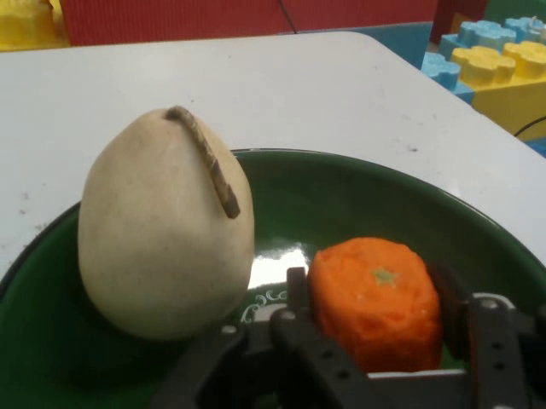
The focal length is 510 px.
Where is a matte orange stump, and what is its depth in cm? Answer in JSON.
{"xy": [376, 298], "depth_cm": 16.9}
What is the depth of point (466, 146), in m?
0.37
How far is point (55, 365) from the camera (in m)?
0.19
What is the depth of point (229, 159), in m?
0.19
